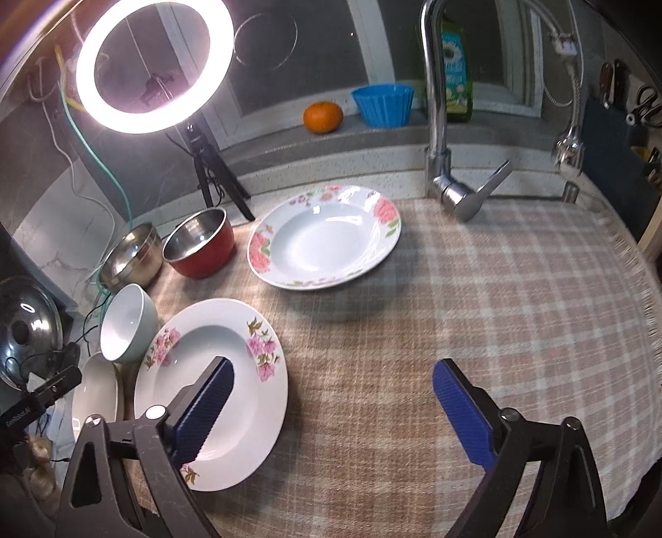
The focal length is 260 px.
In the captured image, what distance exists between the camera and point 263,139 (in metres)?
0.49

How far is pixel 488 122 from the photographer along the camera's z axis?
0.35 meters

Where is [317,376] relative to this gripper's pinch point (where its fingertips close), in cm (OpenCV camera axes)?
(-1.4, 4.4, 9.0)

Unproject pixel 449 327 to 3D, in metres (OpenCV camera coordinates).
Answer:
(0.108, 0.037, 0.216)

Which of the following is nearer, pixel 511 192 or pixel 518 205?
pixel 518 205

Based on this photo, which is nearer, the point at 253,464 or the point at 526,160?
the point at 253,464

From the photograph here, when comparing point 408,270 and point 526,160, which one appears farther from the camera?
point 526,160

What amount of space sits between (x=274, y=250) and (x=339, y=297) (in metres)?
0.11

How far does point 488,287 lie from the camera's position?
9.04 inches

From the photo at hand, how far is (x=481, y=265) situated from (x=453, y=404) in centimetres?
21.0

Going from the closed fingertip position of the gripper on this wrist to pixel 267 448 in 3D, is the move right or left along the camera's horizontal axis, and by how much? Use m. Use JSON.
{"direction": "left", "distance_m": 0.051}

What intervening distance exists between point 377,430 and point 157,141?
62.7 cm

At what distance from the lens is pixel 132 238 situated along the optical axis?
376 mm

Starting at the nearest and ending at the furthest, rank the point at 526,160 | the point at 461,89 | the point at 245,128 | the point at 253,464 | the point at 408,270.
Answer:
the point at 253,464
the point at 408,270
the point at 461,89
the point at 526,160
the point at 245,128

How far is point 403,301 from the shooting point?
0.796ft

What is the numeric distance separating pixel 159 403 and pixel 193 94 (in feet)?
1.35

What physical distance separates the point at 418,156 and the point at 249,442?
0.49 m

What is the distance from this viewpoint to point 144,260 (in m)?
0.32

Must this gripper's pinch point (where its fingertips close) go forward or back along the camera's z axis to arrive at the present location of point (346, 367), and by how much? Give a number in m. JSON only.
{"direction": "forward", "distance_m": 0.091}

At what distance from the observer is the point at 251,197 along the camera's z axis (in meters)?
0.50

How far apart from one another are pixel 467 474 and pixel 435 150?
340 mm

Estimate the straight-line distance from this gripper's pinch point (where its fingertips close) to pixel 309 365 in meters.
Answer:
0.11

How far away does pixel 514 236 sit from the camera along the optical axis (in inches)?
10.03

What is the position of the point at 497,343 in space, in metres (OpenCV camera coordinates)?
(0.152, 0.052, 0.195)

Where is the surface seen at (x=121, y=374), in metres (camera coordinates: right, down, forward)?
(-0.316, 0.131, 0.268)

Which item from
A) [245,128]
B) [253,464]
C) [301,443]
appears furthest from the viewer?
[245,128]

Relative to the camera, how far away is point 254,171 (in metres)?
0.47
